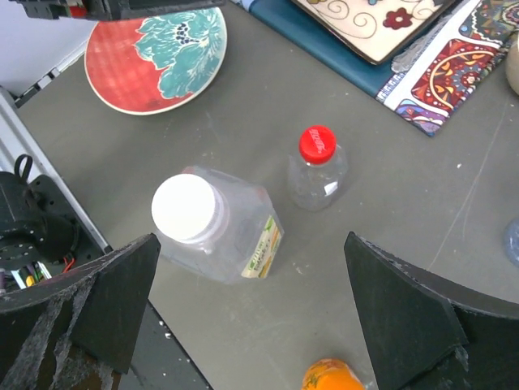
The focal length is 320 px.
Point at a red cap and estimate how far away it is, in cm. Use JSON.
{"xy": [318, 142], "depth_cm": 25.3}
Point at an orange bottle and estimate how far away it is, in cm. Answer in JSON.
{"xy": [330, 374], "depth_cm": 30.0}
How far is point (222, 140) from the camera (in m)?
0.439
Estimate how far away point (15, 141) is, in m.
0.484
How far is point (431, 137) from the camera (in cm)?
40.3
